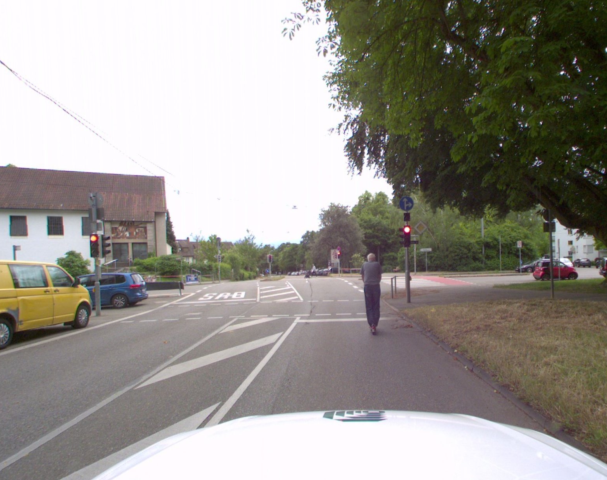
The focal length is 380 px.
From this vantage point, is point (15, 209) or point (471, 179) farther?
point (15, 209)

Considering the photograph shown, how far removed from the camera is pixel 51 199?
48.2 m

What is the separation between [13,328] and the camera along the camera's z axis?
930cm

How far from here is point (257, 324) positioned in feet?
34.8

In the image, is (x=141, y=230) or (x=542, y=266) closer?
(x=542, y=266)

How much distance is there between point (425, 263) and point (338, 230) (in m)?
14.6

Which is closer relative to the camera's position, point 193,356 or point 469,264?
point 193,356

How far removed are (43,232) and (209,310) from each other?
134 ft

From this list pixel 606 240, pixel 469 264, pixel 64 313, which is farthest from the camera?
pixel 469 264

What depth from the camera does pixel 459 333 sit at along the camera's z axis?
694 cm

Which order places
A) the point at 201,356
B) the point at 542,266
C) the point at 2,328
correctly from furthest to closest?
the point at 542,266 → the point at 2,328 → the point at 201,356

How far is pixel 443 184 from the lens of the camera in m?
15.7

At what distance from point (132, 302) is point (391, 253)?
1942 inches

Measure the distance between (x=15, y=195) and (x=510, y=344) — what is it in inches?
2173

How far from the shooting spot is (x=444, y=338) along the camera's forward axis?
7.03 meters

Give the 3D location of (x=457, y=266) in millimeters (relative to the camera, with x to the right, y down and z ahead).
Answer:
(18675, 3099, 43311)

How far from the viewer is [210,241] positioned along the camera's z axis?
82506 mm

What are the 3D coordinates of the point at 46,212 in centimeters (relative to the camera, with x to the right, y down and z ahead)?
(-2863, -284, 4735)

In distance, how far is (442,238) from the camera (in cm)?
4365

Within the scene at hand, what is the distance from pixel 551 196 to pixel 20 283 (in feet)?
62.7

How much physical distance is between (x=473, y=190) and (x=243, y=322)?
13.5 meters

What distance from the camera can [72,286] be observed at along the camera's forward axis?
11660 millimetres

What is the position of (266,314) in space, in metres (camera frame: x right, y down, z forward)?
(-1.16, 2.53, 13.00)
